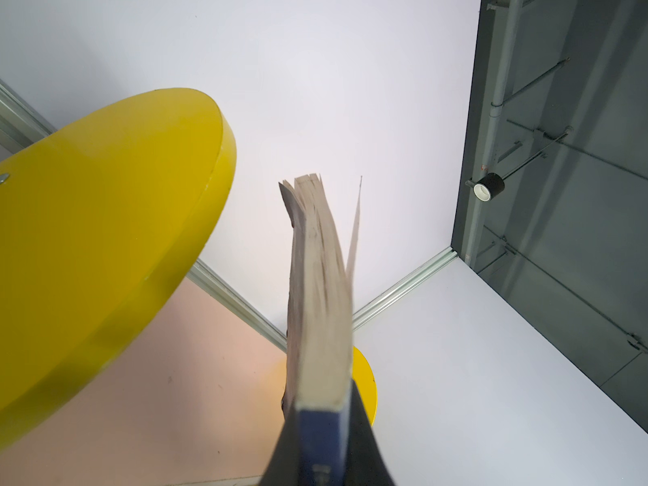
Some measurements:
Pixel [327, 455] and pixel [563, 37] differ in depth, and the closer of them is pixel [327, 455].
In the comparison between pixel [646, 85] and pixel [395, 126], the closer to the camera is pixel [395, 126].
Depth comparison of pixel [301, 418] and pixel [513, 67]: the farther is pixel [513, 67].
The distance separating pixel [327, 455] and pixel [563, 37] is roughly 298.4 centimetres.
